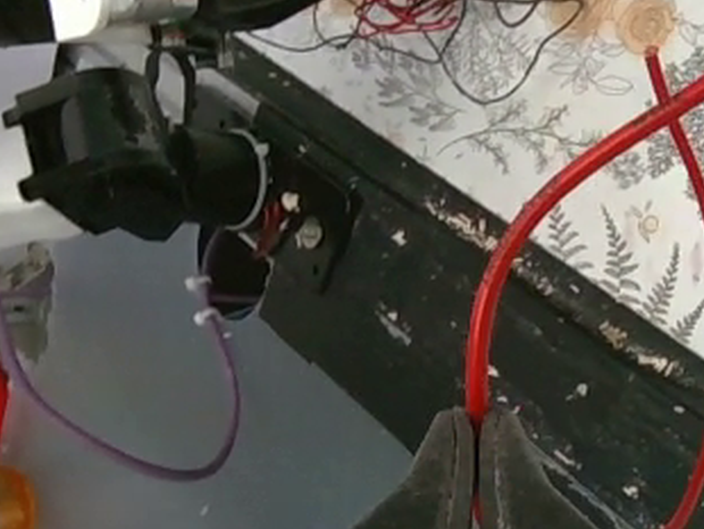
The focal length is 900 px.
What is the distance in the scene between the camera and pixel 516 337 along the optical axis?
0.45 meters

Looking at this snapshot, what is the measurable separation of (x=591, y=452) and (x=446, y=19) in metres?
0.24

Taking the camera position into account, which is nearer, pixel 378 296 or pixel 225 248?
pixel 378 296

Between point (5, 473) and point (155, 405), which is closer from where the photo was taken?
point (155, 405)

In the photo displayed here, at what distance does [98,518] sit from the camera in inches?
31.08

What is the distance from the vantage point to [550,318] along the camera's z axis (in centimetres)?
43.4

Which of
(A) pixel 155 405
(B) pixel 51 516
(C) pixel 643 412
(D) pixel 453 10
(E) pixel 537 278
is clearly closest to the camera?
(C) pixel 643 412

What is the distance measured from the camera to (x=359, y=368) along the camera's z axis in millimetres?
536

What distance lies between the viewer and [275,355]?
0.60 meters

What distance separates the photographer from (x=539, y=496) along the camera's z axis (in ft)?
0.32

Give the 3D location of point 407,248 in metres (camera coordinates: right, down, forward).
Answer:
(0.033, -0.009, 0.511)

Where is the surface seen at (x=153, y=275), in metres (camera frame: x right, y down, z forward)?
(-0.150, 0.010, 0.718)

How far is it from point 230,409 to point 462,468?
0.54 m

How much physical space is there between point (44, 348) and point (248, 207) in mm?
371

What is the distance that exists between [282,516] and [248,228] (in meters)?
0.19

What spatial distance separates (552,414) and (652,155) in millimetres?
135

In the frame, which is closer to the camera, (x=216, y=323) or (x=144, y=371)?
(x=216, y=323)

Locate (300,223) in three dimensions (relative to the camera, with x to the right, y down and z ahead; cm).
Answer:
(-3.0, -2.5, 57.4)

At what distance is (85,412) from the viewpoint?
2.637ft

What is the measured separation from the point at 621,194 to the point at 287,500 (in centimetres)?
31.2

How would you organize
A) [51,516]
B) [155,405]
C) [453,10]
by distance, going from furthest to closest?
1. [51,516]
2. [155,405]
3. [453,10]

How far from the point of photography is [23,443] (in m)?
0.91

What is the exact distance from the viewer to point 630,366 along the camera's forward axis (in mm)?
398
